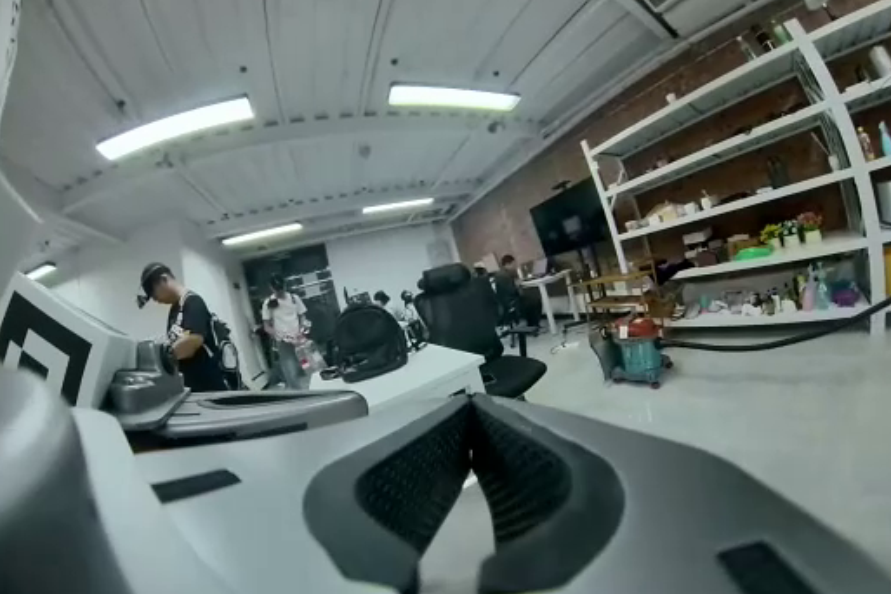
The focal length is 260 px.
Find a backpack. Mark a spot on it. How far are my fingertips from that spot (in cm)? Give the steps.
Where the fingertips would meet: pixel (456, 392), depth ≈ 10.7 cm
Backpack: pixel (370, 337), depth ≈ 99.6 cm
Forward = object depth - fingertip depth = 99.6 - 10.7 = 88.9 cm
Right of the fingertips ≈ -40.2 cm
Down from the fingertips ≈ 22.2 cm
Total distance = √(forward² + right² + down²) = √(88.9² + (-40.2)² + 22.2²) = 100.1 cm
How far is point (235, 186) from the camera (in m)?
2.542
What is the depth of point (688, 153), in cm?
194.1
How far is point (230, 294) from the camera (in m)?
3.569
